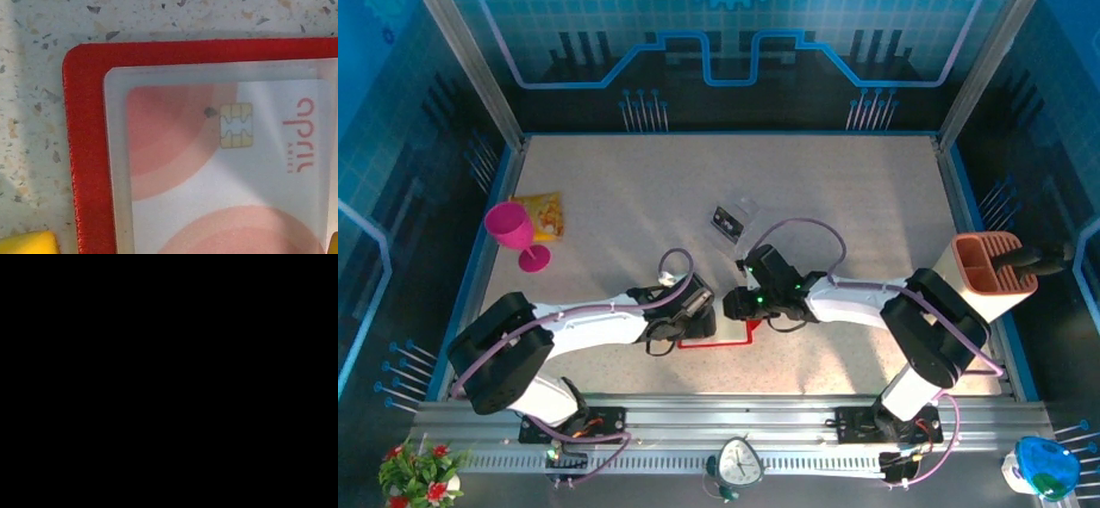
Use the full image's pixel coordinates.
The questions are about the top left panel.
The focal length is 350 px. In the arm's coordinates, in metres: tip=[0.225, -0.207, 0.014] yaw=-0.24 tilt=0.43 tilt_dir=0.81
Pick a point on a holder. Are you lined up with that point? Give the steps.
Holder: pixel (91, 203)
Going straight down, the gripper lands at: (190, 250)
Gap right in the image ≈ -0.025 m
Gap up in the image ≈ 0.013 m
Image right, in the arm's axes = (cos(yaw), sin(yaw)) = (cos(-0.24), sin(-0.24)) = (0.971, -0.238)
Image up, in the arm's axes = (-sin(yaw), cos(yaw)) = (0.238, 0.971)
Move = gap right × image right + gap up × image up = -0.025 × (0.971, -0.238) + 0.013 × (0.238, 0.971) = (-0.021, 0.019) m
New position = tip + move = (0.225, -0.207) + (-0.021, 0.019) = (0.204, -0.188) m
Distance to move = √((-0.021)² + 0.019²) = 0.028 m
Lined up (within 0.02 m)? 0.028 ≥ 0.02, so no
